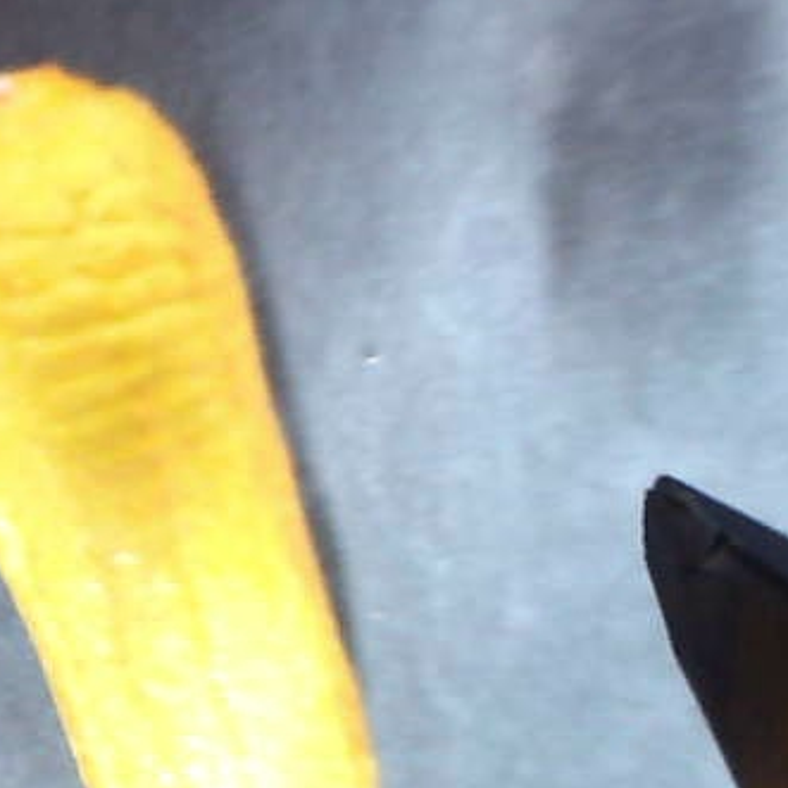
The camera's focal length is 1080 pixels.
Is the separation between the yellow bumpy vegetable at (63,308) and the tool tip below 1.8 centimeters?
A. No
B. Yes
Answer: A. No
